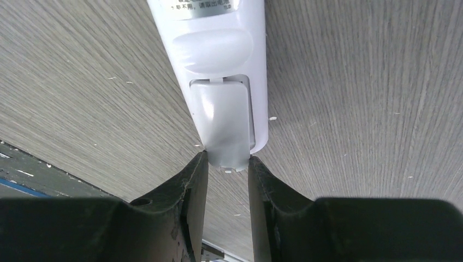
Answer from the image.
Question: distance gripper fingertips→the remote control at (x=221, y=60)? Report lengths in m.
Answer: 0.069 metres

